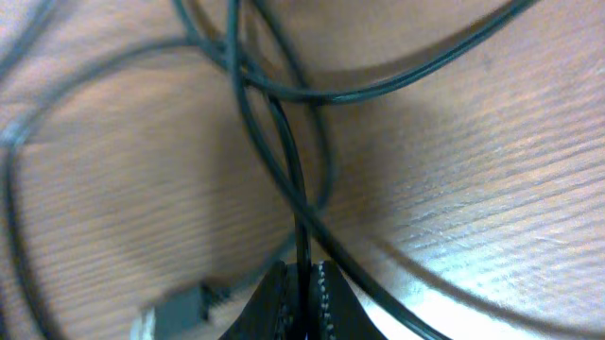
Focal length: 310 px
Question: the depth at the spot at pixel (192, 230)? (in millimetres) Roughly is fine.
Answer: 128 millimetres.

Question: the depth at the spot at pixel (299, 115)? (in millimetres) Roughly is fine.
Answer: 124 millimetres.

Question: the depth at the spot at pixel (413, 205)? (in millimetres) Roughly is fine.
Answer: 117 millimetres.

Question: the depth at the spot at pixel (90, 125)? (in millimetres) Roughly is fine.
Answer: 136 millimetres.

Question: the depth at the spot at pixel (20, 284)? (in millimetres) Roughly is fine.
Answer: 138 millimetres.

Question: the depth at the spot at pixel (25, 287)? (in millimetres) Roughly is fine.
Answer: 138 millimetres.

